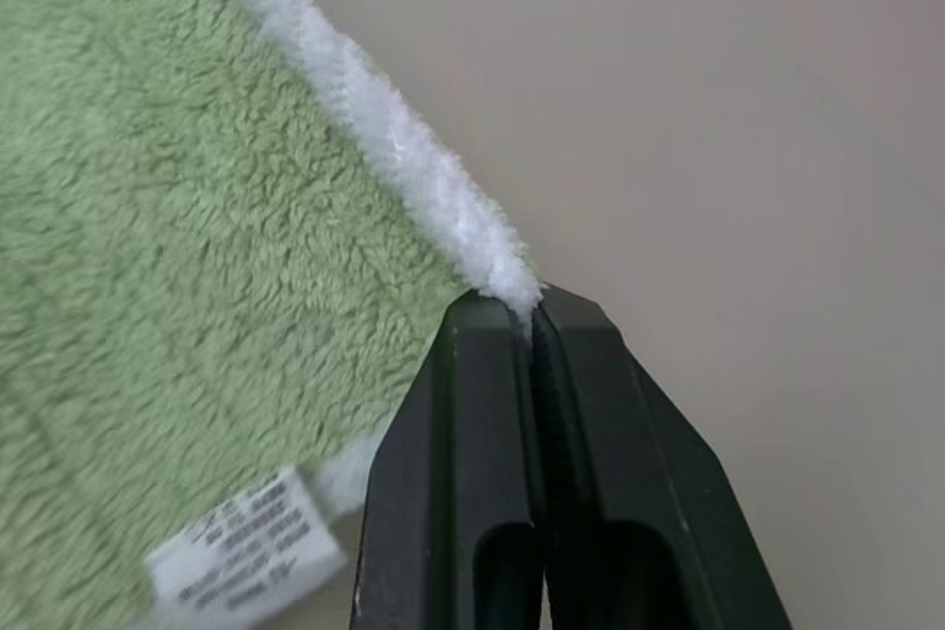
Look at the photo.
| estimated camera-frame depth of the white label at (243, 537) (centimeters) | 9.3 |
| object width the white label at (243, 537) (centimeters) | 1.6 |
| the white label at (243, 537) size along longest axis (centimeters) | 2.5 |
